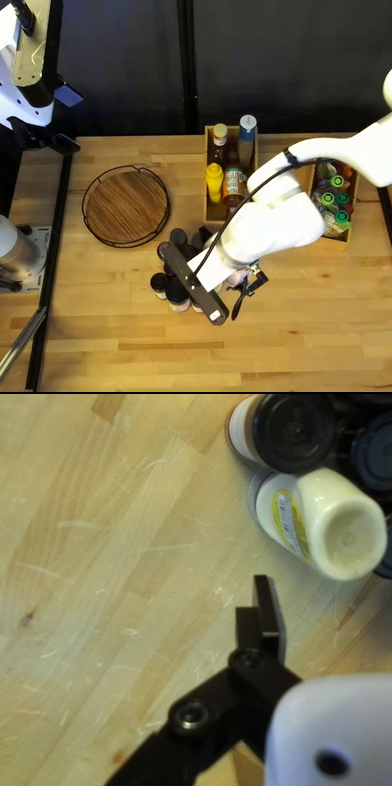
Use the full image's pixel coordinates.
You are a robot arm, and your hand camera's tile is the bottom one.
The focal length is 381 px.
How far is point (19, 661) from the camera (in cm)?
33.3
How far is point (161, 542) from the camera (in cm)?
31.2
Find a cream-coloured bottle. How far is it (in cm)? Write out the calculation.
Location: (348, 536)
Opposite edges: (296, 556), (350, 481)
Span in the image = sqrt((350 - 296)^2 + (556 - 481)^2) = 92 px
Real span: about 4.8 cm
Depth = focal length * real span / span in the image = 381 * 4.8 / 92 = 19.9 cm
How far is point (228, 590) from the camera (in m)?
0.337
